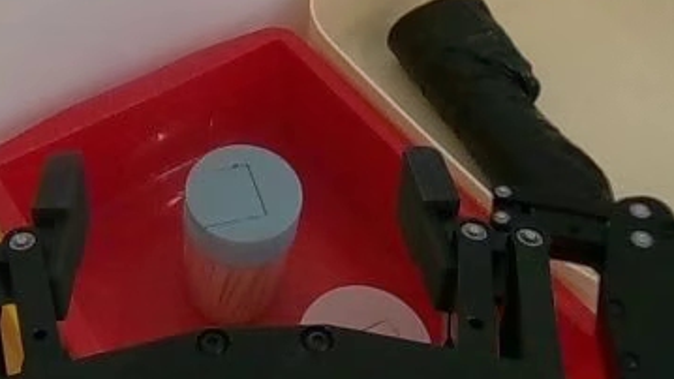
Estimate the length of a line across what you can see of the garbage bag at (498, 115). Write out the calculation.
True size ~ 5.9 cm
Edges: (461, 143), (540, 85)
Size in pixels = sqrt((540 - 461)**2 + (143 - 85)**2) = 98 px
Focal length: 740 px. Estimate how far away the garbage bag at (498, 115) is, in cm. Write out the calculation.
Distance = focal length * true size / size in pixels = 740 * 5.9 / 98 = 44.6 cm
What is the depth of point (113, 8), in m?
0.356
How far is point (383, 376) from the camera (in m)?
0.102
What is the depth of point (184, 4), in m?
0.385
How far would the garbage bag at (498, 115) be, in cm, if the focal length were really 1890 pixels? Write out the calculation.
Distance = focal length * true size / size in pixels = 1890 * 5.9 / 98 = 113.8 cm
